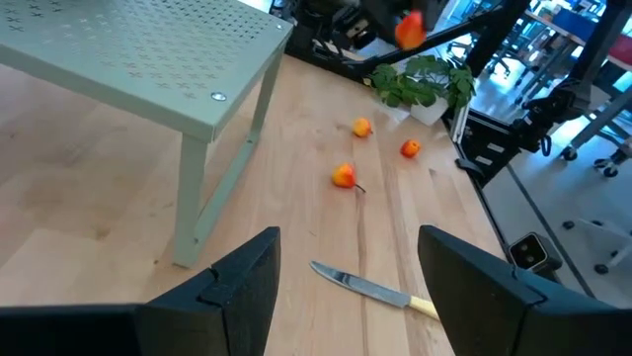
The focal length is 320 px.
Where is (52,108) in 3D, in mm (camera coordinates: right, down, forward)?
(-286, -79, 340)

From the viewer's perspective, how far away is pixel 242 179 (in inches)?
14.45

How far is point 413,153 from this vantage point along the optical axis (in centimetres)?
53.9

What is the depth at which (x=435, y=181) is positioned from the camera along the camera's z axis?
0.521 meters

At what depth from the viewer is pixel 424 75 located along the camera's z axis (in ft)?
2.109

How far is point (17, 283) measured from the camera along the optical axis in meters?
0.219

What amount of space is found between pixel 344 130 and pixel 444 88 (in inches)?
9.82

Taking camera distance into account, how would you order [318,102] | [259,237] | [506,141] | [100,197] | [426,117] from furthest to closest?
[506,141]
[426,117]
[318,102]
[100,197]
[259,237]

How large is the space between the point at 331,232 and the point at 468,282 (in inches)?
11.23

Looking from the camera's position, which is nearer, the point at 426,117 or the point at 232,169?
the point at 232,169

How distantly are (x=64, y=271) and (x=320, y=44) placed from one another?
24.83 inches

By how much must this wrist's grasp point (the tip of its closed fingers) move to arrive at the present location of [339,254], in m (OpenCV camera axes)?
(0.012, 0.059, 0.230)

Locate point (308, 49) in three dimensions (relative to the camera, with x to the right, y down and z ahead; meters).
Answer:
(-0.021, -0.279, 0.678)

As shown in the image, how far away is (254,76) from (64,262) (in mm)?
199

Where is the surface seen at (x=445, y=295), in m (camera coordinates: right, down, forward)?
(0.035, 0.031, 0.087)

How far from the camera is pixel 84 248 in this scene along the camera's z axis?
0.821 feet

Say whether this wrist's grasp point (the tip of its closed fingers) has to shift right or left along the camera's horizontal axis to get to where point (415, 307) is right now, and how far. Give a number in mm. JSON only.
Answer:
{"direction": "right", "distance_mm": 87}

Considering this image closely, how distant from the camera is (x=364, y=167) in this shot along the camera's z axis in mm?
475

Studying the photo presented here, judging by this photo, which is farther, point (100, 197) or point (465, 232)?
point (465, 232)

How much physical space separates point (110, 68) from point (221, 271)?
0.161 meters

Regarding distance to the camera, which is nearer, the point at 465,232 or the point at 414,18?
the point at 414,18

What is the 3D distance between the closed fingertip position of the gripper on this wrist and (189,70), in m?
0.158

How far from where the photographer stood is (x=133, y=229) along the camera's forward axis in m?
0.276

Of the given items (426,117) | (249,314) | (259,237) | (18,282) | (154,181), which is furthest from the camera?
(426,117)

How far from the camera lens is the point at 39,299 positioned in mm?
217

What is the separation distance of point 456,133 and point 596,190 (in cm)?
364.8

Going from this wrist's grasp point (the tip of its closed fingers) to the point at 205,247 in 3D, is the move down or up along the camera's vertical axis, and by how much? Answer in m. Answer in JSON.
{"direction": "down", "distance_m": 0.041}
